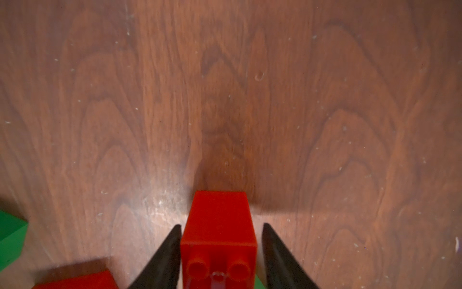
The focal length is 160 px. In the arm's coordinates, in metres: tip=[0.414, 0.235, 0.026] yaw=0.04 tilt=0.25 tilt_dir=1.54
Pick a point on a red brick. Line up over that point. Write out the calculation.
Red brick: pixel (218, 207)
Going straight down, the gripper lands at: (224, 233)
Gap right in the picture ≈ -0.002 m
Gap up in the picture ≈ 0.018 m
Picture right, in the arm's axes = (cos(yaw), sin(yaw)) = (cos(0.04), sin(0.04)) = (0.999, 0.040)
Picture up, in the arm's axes = (-sin(yaw), cos(yaw)) = (-0.040, 0.999)
Move = gap right × picture right + gap up × picture up = -0.002 × (0.999, 0.040) + 0.018 × (-0.040, 0.999) = (-0.003, 0.018) m
Target = tip + move = (0.414, 0.235) + (-0.003, 0.018) = (0.411, 0.253) m
Length of the move = √((-0.003)² + 0.018²) = 0.018 m
Lined up already (within 0.02 m)? 0.018 < 0.02, so yes
